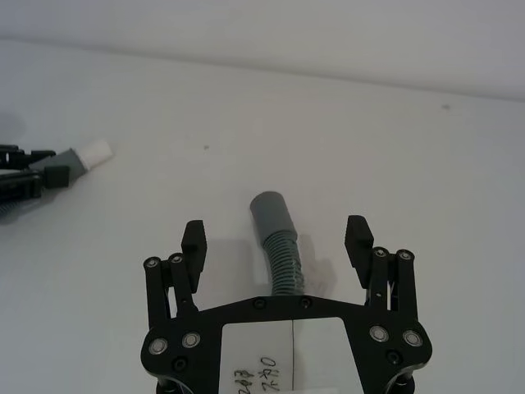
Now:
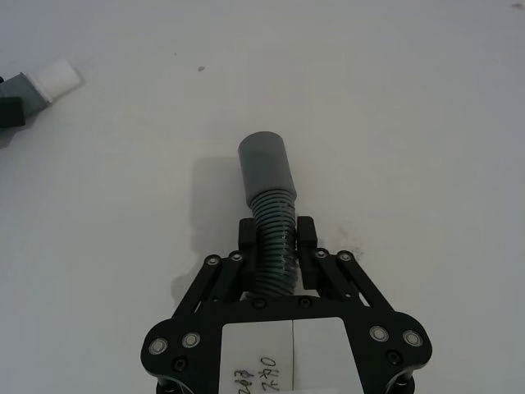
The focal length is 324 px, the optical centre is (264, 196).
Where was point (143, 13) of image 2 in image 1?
[162, 107]
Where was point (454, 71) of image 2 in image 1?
[393, 153]
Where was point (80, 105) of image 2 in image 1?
[111, 172]
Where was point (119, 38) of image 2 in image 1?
[143, 124]
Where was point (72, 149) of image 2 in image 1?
[103, 205]
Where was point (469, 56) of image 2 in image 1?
[404, 142]
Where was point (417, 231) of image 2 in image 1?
hidden
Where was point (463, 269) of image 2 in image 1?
hidden
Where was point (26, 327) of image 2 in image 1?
[59, 341]
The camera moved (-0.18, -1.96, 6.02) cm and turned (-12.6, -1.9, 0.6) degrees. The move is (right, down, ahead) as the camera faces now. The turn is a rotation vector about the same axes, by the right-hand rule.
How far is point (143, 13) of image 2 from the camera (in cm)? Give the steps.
Same point in image 1: (162, 107)
Lens distortion: small
Corrected for the turn = (162, 107) rotated by (12.6, 1.9, -0.6) degrees = (164, 27)
Disparity in x = 164 - 143 = 21 px
Pixels from centre = 164 - 264 = -100 px
Depth = (focal length * move right - pixels from centre * move ahead) / disparity = (324 * (-0.18) - (-100) * 6.02) / 21 = (-58.32 - (-602)) / 21 = 543.68 / 21 = 25.9 cm
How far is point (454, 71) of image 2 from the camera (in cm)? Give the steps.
Same point in image 1: (393, 153)
Lens distortion: small
Corrected for the turn = (393, 153) rotated by (12.6, 1.9, -0.6) degrees = (413, 74)
Disparity in x = 413 - 454 = -41 px
Pixels from centre = 413 - 264 = 149 px
Depth = (focal length * move right - pixels from centre * move ahead) / disparity = (324 * (-0.18) - 149 * 6.02) / (-41) = (-58.32 - 896.98) / (-41) = -955.3 / (-41) = 23.3 cm
